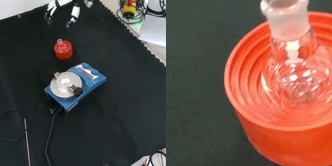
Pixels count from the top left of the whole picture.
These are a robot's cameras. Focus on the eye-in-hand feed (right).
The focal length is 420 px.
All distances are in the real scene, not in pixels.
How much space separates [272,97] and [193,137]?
7.5 cm

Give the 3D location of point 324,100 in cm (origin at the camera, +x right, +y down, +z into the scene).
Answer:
(4.6, 1.1, 25.4)

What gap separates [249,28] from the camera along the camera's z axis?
351mm

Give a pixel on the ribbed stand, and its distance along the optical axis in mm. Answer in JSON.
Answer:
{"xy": [307, 123], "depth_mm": 236}

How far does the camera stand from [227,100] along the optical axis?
31.5 cm

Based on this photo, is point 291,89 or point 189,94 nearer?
point 291,89

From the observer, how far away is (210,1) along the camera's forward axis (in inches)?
14.97

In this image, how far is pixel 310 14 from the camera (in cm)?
27.8

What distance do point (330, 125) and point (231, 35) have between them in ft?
0.486

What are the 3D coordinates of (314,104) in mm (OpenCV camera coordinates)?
(40, 13, 255)

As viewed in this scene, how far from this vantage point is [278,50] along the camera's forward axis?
24.6 centimetres

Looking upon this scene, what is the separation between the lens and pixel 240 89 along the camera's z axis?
265 mm

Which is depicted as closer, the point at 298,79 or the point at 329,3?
the point at 298,79

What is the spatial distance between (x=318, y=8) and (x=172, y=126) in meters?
0.153

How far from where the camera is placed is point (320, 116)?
24.5 cm

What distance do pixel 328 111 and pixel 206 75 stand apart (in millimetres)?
120

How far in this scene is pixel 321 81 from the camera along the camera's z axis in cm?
25.3

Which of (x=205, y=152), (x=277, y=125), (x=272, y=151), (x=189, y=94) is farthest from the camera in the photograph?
(x=189, y=94)
